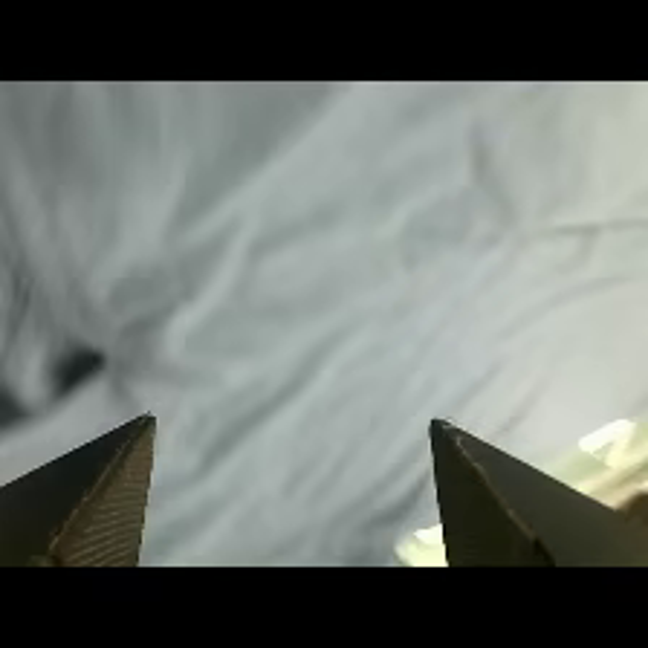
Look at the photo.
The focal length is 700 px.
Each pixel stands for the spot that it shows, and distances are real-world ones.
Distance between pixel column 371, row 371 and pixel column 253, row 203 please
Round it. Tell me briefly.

Roughly 0.12 metres.

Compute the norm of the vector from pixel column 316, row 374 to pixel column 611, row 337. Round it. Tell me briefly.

roughly 0.28 metres

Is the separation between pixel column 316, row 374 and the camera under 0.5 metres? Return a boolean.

true

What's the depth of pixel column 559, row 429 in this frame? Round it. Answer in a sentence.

The camera is 0.52 metres from pixel column 559, row 429.

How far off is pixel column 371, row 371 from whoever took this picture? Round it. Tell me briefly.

Looks like 0.31 metres.

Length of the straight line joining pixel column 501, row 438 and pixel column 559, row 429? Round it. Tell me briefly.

Straight line: 0.09 metres.

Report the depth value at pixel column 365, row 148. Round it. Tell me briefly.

Roughly 0.23 metres from the viewpoint.

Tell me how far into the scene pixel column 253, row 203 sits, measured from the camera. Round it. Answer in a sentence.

The depth is 0.21 metres.

